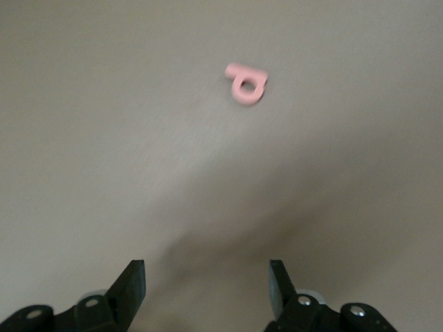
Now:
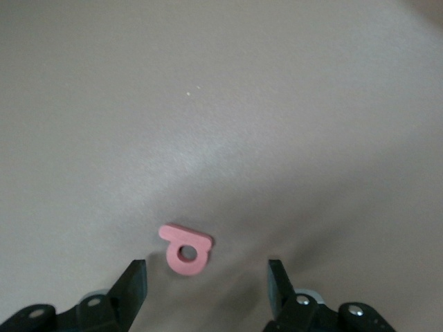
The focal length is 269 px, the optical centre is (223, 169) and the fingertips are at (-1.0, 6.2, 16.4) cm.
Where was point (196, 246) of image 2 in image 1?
[257, 77]
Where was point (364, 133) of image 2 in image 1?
out of view
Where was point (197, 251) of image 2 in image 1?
[256, 85]
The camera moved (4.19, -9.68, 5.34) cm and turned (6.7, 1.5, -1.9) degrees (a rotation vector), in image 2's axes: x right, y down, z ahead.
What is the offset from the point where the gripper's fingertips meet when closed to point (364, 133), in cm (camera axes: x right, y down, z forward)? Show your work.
Match in image 1: out of view, so can't triangulate
Estimated depth ≈ 16.9 cm
Right of the camera = (x - centre x) * depth / focal length = (364 - 223) * 16.9 / 269 = 8.9 cm
Down from the camera = (y - centre y) * depth / focal length = (133 - 169) * 16.9 / 269 = -2.3 cm
Offset = (right, down, depth) - fingertips = (8.9, -2.3, 16.9) - (-1.0, 6.2, 16.4) = (9.9, -8.5, 0.5) cm
Between the fingers? no
